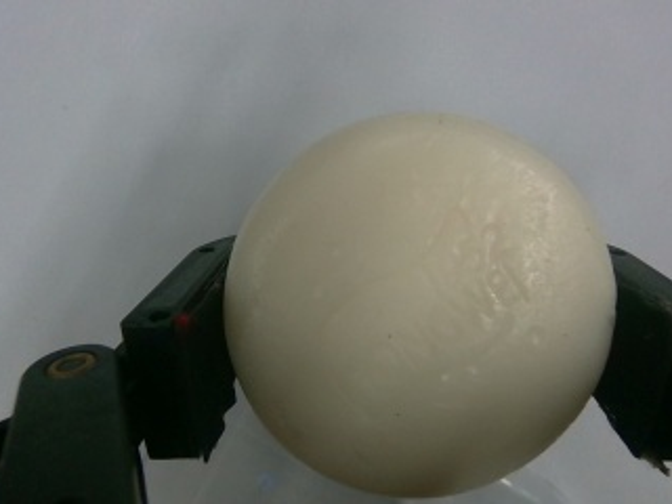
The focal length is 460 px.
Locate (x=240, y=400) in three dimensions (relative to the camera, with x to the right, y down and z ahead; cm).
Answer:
(-2.8, 4.3, 13.5)

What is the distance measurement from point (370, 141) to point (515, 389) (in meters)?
0.044

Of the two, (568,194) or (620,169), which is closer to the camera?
(568,194)

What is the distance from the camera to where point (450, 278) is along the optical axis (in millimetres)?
66

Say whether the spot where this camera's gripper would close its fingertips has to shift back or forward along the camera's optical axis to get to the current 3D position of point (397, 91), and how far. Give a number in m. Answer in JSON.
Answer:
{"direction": "forward", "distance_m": 0.021}

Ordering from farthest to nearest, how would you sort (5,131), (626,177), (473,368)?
(5,131) > (626,177) > (473,368)

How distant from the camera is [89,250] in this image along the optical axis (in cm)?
14.3

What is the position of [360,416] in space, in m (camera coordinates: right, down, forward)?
(0.004, 0.025, 0.068)

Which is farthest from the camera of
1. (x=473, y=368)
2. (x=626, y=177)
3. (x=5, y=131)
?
(x=5, y=131)

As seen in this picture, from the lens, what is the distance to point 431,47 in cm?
13.2

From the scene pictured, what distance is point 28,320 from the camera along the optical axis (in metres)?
0.145

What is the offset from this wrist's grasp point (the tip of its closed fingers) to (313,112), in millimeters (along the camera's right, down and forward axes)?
(-23, -49, 23)

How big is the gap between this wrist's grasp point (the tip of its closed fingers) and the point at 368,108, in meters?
0.055

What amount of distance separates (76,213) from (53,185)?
11 mm

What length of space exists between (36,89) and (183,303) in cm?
11.5

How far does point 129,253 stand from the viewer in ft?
0.465

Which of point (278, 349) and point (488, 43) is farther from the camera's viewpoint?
point (488, 43)

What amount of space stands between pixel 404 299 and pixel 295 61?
3.83 inches

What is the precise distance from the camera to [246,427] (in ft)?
0.449

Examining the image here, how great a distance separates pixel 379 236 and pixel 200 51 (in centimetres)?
10.4

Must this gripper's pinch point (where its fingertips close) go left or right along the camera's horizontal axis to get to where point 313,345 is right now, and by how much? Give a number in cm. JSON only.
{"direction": "left", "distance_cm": 2.0}

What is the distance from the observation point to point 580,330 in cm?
6.7

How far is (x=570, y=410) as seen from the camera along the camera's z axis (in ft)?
0.225

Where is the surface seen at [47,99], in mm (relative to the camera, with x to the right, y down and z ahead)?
(-89, -47, 145)

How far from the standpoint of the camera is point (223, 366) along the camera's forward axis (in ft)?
0.268

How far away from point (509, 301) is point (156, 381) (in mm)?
54

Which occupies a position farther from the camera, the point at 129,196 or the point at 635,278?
the point at 129,196
